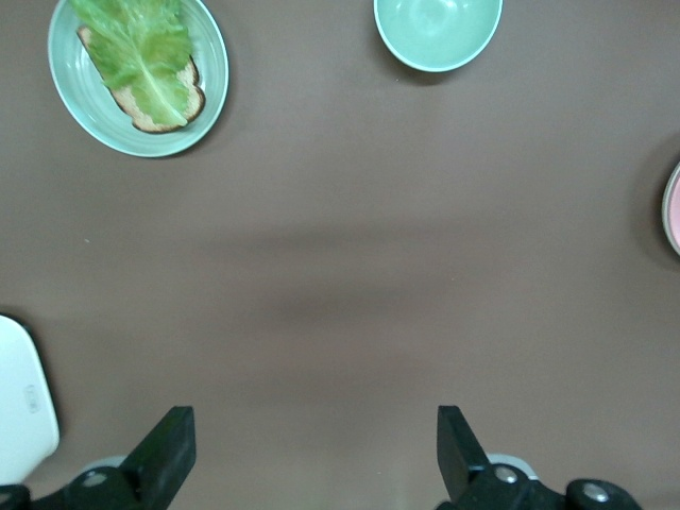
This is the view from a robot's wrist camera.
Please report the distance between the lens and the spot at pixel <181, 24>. 45.6 centimeters
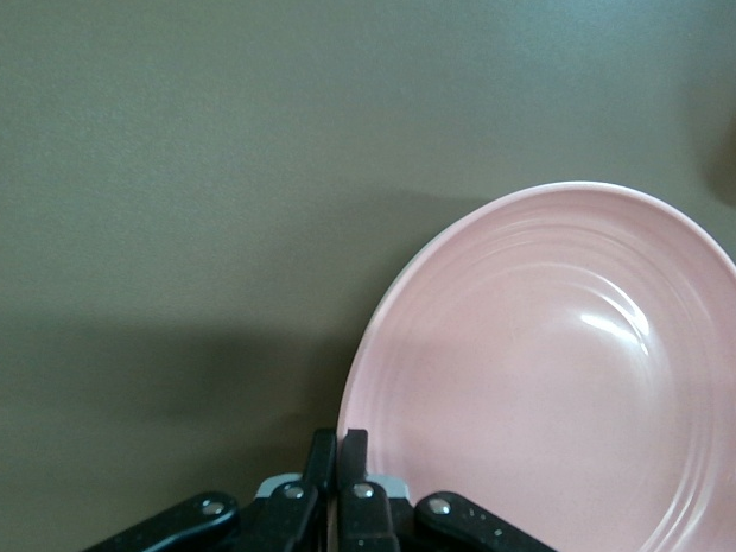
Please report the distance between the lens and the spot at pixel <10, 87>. 15.3 centimeters
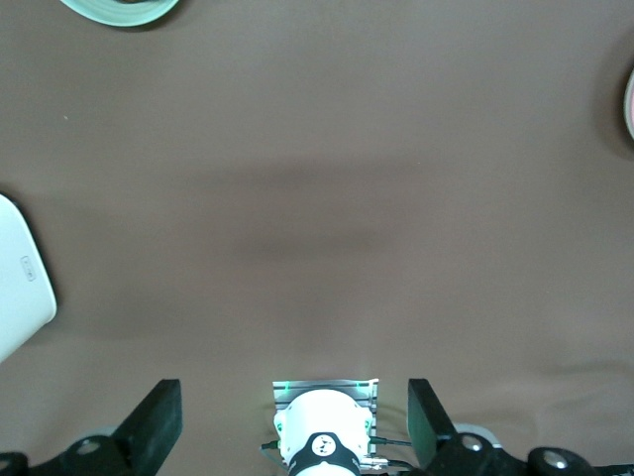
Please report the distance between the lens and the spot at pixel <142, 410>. 12.5 centimeters
